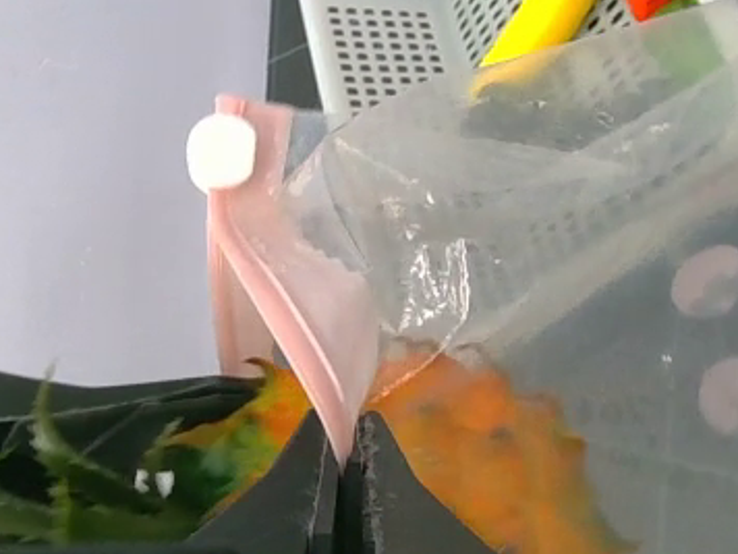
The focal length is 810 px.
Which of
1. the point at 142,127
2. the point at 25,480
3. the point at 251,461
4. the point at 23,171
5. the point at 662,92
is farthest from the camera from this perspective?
the point at 142,127

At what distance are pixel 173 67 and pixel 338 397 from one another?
82.9 cm

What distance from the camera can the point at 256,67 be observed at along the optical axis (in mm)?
935

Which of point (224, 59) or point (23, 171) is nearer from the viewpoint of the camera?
point (23, 171)

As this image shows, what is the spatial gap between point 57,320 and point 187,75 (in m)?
0.30

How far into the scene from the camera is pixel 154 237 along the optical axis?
88.3 cm

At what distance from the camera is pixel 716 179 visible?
11.84 inches

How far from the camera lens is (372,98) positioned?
21.75 inches

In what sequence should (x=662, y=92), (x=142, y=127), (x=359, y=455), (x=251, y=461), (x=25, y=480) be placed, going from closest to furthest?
1. (x=359, y=455)
2. (x=251, y=461)
3. (x=25, y=480)
4. (x=662, y=92)
5. (x=142, y=127)

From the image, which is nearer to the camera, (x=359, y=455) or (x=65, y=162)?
(x=359, y=455)

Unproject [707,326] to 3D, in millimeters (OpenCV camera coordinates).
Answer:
(124, 18, 297)

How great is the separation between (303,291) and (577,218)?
0.514 ft

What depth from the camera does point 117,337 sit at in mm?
864

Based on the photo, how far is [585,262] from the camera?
0.27 meters

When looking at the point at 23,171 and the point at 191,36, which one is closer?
the point at 23,171

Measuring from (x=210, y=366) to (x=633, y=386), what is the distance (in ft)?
2.28

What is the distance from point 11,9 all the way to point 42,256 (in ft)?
0.80

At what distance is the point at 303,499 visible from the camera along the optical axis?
9.3cm

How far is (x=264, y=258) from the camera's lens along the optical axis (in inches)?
5.53

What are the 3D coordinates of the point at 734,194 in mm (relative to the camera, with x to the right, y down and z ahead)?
(136, -31, 304)

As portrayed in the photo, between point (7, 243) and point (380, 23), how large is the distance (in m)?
0.45

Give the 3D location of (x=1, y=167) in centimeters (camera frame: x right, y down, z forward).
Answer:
(-36.4, -10.8, 80.0)

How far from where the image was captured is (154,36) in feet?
2.88
